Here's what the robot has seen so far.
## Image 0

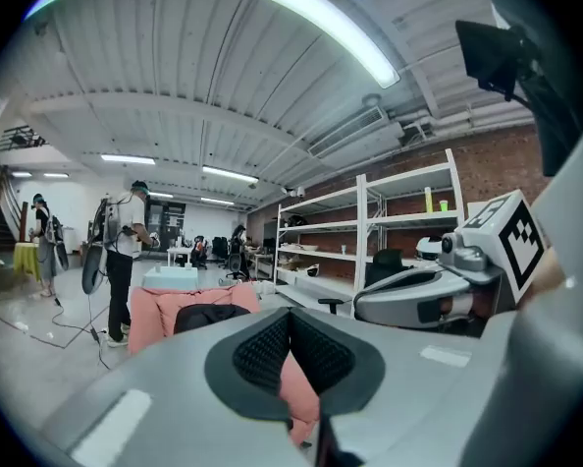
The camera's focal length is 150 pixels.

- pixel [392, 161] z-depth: 1.94 m
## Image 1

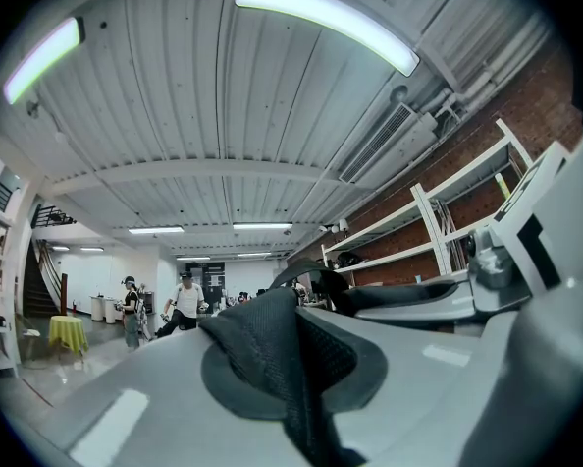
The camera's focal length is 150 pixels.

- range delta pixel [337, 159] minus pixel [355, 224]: -1.04 m
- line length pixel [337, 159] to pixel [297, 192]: 0.99 m
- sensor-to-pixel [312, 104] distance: 1.24 m
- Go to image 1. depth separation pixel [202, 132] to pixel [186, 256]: 3.05 m
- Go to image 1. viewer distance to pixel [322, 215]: 3.95 m
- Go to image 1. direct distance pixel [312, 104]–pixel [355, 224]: 2.44 m
